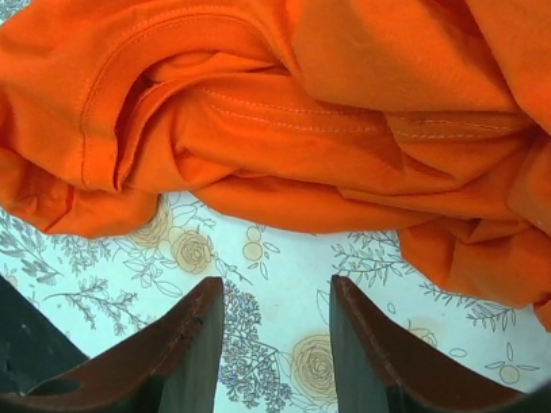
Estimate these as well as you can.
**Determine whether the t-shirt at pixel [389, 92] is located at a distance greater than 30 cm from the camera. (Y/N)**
N

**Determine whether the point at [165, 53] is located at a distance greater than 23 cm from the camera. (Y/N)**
Y

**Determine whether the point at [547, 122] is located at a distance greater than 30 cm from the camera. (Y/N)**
N

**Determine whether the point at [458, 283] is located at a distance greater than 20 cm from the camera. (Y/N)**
Y

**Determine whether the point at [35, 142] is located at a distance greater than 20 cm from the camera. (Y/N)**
Y

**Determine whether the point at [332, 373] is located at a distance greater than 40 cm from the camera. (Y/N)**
N

